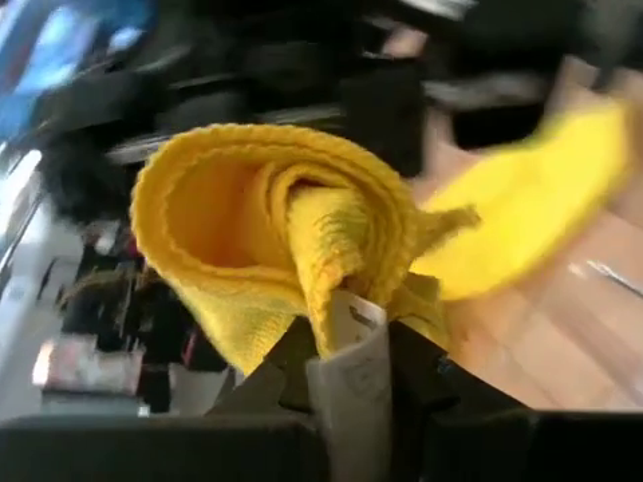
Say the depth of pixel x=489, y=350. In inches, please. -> About 16.1 inches
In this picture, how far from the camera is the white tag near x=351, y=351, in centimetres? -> About 6.4 centimetres
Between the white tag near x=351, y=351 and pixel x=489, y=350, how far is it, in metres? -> About 0.387 metres
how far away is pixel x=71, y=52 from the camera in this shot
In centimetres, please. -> About 105.7 centimetres
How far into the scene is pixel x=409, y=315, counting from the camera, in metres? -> About 0.097 metres
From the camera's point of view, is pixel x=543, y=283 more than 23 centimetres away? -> Yes
